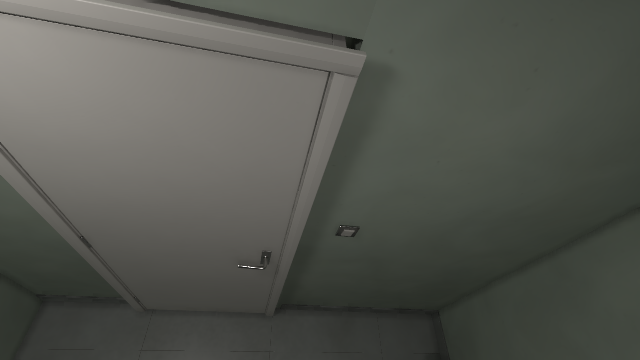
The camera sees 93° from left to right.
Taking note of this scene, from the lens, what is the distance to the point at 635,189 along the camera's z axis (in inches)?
42.72

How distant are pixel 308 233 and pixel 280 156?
55.2 centimetres

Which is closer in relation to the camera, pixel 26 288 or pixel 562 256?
pixel 562 256

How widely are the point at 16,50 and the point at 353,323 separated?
2297 millimetres

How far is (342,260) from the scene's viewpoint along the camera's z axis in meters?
1.548

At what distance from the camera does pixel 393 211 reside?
3.851ft

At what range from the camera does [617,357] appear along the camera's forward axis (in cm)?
119.6

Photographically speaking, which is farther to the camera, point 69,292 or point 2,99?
point 69,292

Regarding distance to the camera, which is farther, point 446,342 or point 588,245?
point 446,342

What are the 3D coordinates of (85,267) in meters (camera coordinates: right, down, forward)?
(-1.202, 0.449, 1.557)

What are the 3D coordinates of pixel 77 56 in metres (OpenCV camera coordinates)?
(-0.477, -0.243, 0.597)

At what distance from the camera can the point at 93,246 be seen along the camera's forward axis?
4.157 feet

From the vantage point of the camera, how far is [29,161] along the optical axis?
0.839m

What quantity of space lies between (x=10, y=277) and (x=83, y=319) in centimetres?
49.1

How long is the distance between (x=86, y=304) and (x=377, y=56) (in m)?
2.379

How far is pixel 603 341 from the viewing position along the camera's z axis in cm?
124.9

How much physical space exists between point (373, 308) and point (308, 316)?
0.487 metres

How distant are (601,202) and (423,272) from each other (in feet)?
2.811

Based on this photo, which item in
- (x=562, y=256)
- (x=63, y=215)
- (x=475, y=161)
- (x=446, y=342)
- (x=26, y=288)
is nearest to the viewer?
(x=475, y=161)

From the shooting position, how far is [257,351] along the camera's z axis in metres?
2.031

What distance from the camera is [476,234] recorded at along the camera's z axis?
1344 mm

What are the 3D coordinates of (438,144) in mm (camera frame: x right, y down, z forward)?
(343, -103, 880)

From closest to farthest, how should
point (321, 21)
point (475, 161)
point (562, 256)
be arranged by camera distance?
point (321, 21)
point (475, 161)
point (562, 256)
